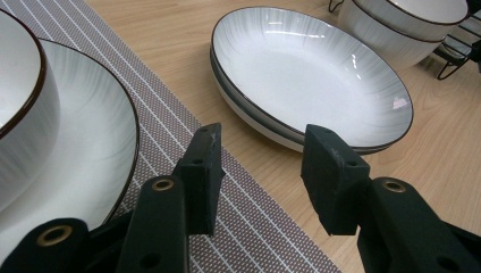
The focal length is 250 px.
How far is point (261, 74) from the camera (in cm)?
22.5
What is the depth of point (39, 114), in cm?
9.1
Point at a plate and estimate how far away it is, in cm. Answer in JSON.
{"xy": [77, 190], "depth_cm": 13.3}
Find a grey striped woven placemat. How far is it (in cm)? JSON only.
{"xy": [259, 242], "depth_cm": 14.8}
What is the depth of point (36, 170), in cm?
10.3
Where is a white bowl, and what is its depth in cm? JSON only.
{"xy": [310, 77], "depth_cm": 24.4}
